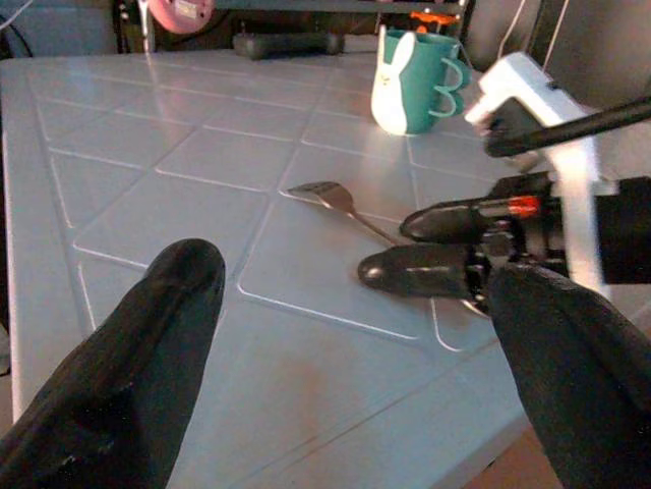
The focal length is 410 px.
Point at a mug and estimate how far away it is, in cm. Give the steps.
Pixel: (412, 94)
Opposite edges: (375, 78), (459, 89)
Apparent span = sqrt((459 - 375)^2 + (89 - 78)^2) = 85 px
Physical span: about 8.6 cm
Distance from the camera = focal length * physical span / apparent span = 410 * 8.6 / 85 = 41.5 cm
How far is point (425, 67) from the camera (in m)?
0.380
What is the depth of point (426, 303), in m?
0.216
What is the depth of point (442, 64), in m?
0.379
